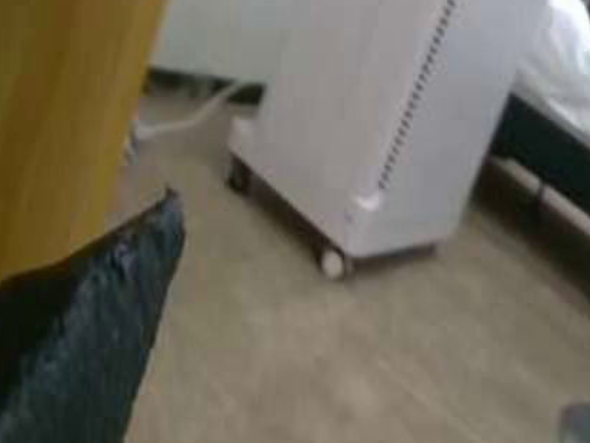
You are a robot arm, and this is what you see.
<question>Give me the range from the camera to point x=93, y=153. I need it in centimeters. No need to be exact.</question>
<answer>49 centimeters</answer>
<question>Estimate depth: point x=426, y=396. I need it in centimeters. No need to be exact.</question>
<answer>107 centimeters</answer>
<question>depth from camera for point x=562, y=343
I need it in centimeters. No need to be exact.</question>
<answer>158 centimeters</answer>
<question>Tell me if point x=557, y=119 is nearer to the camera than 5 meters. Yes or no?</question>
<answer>Yes</answer>
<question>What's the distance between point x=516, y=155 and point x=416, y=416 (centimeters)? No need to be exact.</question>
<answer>142 centimeters</answer>
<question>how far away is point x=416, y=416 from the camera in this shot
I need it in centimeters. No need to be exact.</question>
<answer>101 centimeters</answer>
